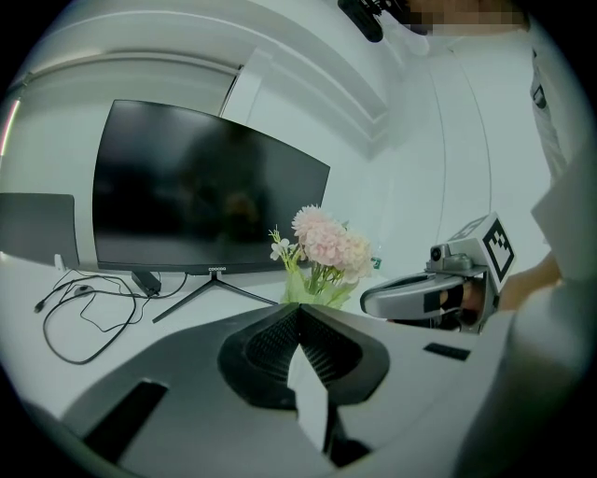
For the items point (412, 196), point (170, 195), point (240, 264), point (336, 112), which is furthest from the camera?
point (412, 196)

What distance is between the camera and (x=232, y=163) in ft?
0.908

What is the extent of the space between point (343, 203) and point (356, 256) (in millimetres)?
804

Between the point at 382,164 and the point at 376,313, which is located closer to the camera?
the point at 376,313

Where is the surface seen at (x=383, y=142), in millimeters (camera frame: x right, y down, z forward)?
(660, -739, 878)

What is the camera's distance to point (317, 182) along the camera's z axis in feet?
1.435

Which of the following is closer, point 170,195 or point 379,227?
point 170,195

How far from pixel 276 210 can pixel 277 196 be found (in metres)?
0.038

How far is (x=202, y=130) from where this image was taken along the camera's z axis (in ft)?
0.703

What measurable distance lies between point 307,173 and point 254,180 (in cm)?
16.8

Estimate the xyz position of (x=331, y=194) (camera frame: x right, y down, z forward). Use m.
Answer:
(0.189, -0.247, 0.787)

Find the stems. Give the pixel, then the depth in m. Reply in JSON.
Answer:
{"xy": [321, 280], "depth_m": 0.155}

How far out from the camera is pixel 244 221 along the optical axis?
0.338 metres

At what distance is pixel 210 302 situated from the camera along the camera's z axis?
0.329 meters

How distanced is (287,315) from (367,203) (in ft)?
3.594

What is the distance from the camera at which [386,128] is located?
0.846 m

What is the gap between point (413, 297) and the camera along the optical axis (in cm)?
9.7

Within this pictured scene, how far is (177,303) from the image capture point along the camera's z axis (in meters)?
0.267
